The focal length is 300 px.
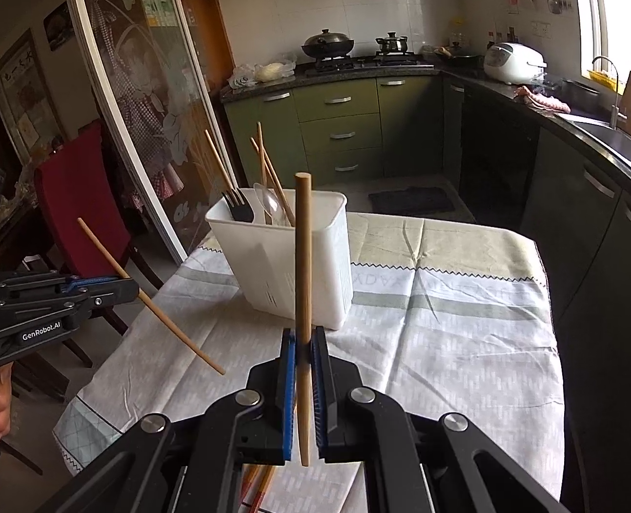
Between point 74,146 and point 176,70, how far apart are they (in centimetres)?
56.6

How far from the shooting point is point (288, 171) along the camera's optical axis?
6.026 ft

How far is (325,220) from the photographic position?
0.301 meters

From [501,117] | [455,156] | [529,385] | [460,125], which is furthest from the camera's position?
[455,156]

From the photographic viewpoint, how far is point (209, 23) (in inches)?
55.94

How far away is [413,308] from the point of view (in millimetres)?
361

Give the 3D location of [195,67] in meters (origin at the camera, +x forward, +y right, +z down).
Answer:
(1.202, -0.579, -0.953)

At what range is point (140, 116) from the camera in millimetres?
789

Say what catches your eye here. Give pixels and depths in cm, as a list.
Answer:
- red chair (76,203): 80.1 cm

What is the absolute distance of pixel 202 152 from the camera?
4.231 ft

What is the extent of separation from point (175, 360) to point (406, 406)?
29.5cm

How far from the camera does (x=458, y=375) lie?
0.285 meters

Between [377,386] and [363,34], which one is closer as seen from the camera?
[377,386]

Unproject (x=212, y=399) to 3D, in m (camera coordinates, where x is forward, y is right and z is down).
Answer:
(0.309, -0.119, 0.167)

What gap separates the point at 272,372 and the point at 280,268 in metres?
0.218

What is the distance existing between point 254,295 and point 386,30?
6.985ft

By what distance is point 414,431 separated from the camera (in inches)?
2.54

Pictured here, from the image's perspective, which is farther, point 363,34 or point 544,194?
point 363,34
